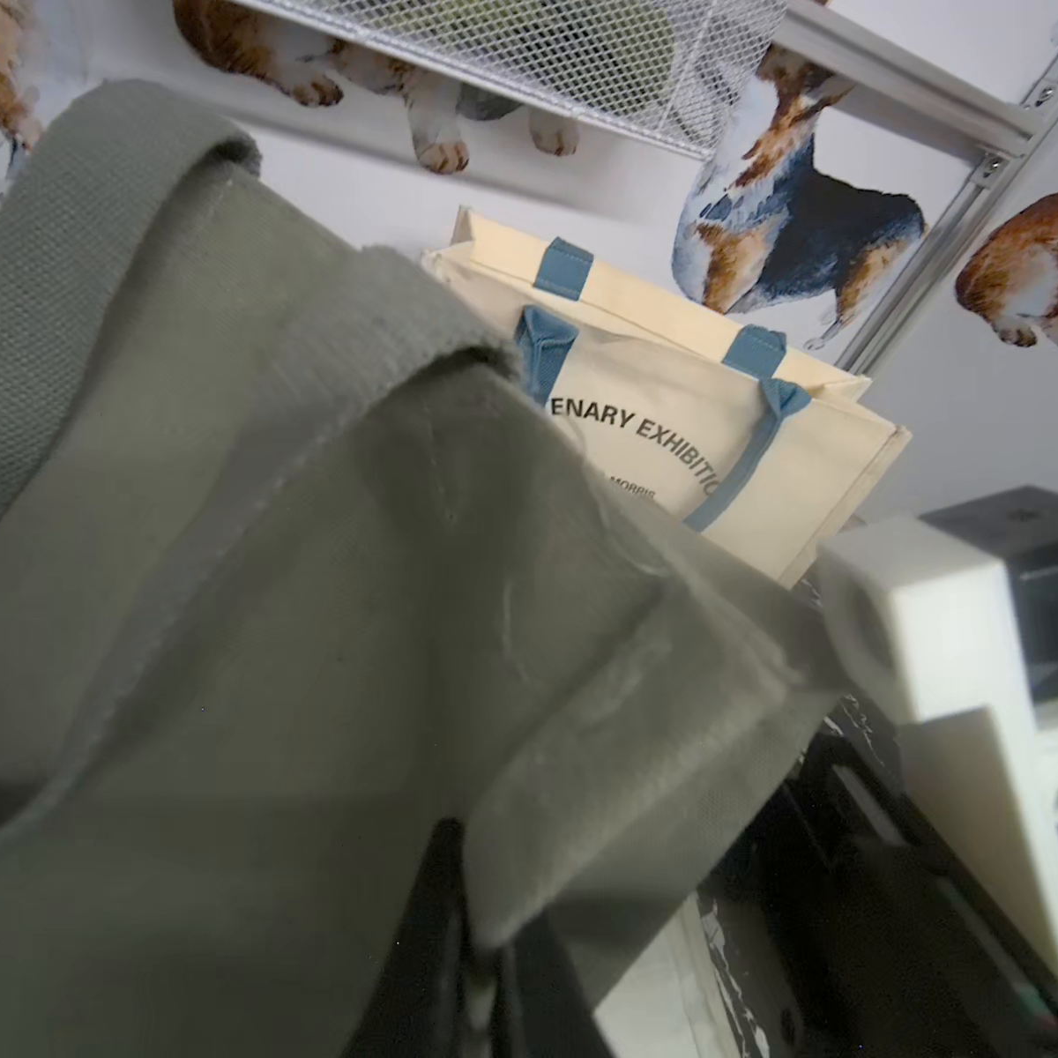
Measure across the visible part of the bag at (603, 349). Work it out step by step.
Physical size ≈ 33.2 cm
Endpoints: (438, 250), (860, 503)
Size in pixels = √((860 - 438)² + (503 - 250)²) = 492 px
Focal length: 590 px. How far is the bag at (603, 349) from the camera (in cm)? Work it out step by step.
Distance from the camera = focal length · physical size / size in pixels = 590 · 33.2 / 492 = 39.8 cm
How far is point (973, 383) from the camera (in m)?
0.660
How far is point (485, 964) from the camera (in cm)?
6.8
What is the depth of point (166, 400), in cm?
12.5
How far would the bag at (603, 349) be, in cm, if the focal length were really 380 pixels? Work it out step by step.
Distance from the camera = focal length · physical size / size in pixels = 380 · 33.2 / 492 = 25.6 cm
